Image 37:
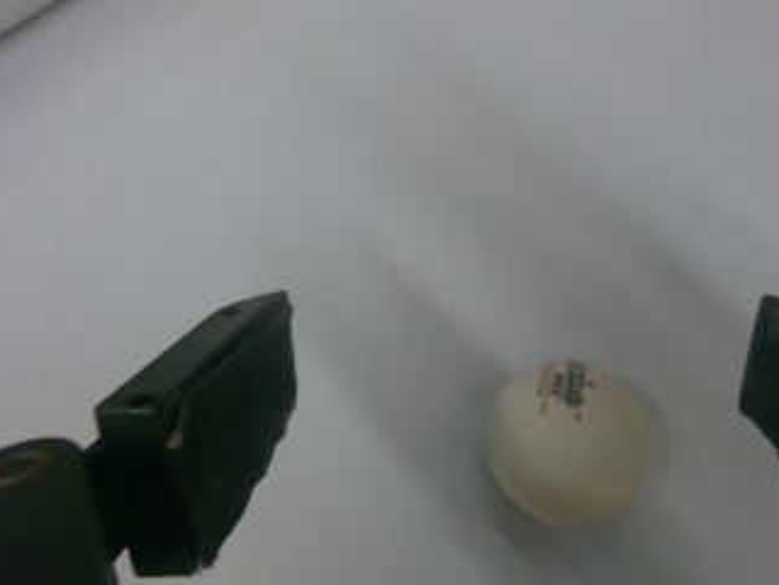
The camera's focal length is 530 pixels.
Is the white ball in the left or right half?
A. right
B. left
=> A. right
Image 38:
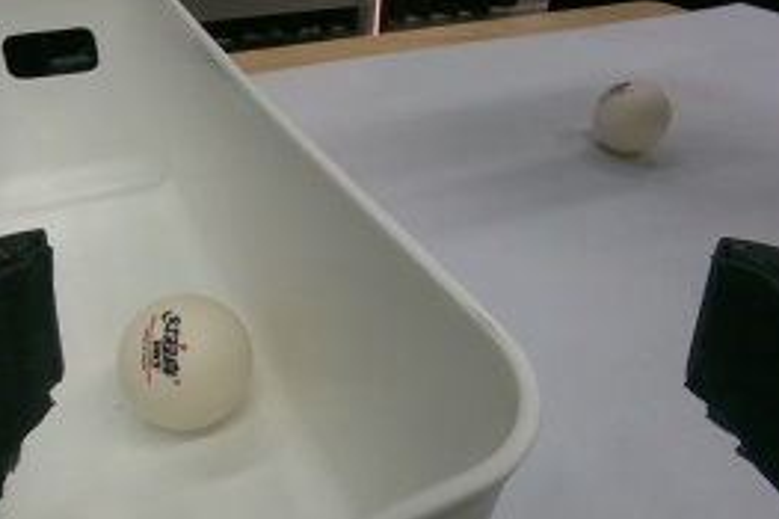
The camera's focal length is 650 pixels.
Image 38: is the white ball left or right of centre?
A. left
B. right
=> A. left
